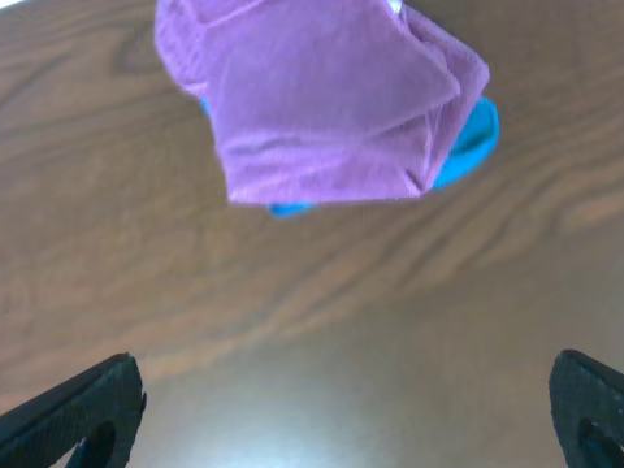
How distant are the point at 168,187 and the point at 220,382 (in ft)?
0.500

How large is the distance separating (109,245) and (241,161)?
0.432 feet

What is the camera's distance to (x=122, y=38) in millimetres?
358

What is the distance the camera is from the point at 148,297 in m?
0.325

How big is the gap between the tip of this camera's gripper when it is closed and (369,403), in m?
0.221

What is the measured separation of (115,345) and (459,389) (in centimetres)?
25.3

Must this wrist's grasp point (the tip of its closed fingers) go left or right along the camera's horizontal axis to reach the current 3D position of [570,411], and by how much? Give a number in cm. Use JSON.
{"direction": "right", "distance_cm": 4.9}

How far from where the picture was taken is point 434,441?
286 millimetres

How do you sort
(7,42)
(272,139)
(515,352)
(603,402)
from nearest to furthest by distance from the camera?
(603,402) → (272,139) → (515,352) → (7,42)

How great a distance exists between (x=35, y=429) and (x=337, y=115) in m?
0.231

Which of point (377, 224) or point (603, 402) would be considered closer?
point (603, 402)

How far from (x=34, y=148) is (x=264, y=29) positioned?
0.705ft

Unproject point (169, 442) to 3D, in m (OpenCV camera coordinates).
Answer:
(-0.102, 0.150, 0.308)

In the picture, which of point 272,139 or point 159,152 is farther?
point 159,152

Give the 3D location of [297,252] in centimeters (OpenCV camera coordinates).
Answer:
(-1.1, 1.4, 31.6)

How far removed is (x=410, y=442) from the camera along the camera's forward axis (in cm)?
28.8

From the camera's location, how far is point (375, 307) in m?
0.304

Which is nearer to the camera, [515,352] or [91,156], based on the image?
[515,352]

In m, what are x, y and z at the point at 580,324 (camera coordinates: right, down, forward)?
(0.190, 0.064, 0.285)

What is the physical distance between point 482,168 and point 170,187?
239 mm

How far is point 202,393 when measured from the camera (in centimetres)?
31.0

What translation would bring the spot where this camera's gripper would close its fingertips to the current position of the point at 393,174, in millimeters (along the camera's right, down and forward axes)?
(49, -74, 187)

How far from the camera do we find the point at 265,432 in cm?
30.1

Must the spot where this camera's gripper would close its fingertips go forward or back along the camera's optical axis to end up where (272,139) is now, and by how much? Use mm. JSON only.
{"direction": "forward", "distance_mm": 168}

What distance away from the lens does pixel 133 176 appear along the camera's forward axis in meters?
0.339

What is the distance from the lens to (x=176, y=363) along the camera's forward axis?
315 millimetres

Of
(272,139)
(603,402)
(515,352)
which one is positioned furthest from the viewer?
(515,352)
